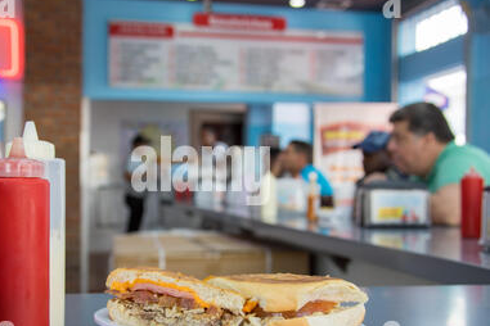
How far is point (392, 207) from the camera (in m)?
2.34
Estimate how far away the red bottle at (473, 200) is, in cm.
197.2
